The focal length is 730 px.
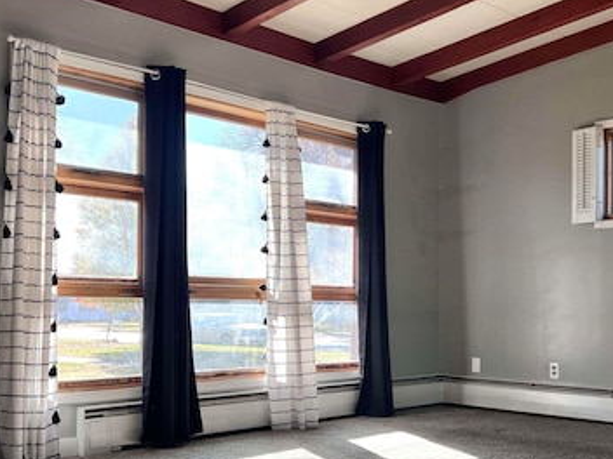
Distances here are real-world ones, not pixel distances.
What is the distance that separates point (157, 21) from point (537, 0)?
253 cm

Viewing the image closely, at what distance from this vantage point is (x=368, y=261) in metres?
5.57

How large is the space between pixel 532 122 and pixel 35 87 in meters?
3.78

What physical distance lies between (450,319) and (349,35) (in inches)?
99.6

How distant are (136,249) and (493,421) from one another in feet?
9.29

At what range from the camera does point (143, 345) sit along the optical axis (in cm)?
425

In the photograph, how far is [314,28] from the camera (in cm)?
525

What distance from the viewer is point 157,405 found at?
4180 millimetres

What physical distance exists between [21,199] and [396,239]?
3126 millimetres

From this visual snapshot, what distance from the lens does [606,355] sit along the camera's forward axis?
528 centimetres

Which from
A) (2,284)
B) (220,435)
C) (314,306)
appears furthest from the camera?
(314,306)

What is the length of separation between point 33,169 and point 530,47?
154 inches

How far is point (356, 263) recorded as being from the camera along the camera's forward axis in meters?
5.69

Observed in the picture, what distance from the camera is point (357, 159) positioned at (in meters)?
5.70

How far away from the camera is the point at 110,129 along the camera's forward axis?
4.35 m

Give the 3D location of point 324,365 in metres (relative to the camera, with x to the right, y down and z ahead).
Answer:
(0.14, 1.02, 5.37)

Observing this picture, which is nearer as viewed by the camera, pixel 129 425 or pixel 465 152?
pixel 129 425

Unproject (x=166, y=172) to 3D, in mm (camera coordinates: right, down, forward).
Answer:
(-832, -330, 4371)

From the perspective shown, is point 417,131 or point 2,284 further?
point 417,131

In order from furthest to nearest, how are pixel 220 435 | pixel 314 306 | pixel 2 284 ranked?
1. pixel 314 306
2. pixel 220 435
3. pixel 2 284

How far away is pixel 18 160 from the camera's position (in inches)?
150

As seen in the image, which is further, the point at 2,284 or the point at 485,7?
the point at 485,7

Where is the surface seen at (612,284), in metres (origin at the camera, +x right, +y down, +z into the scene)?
(2.25, 0.41, 5.31)
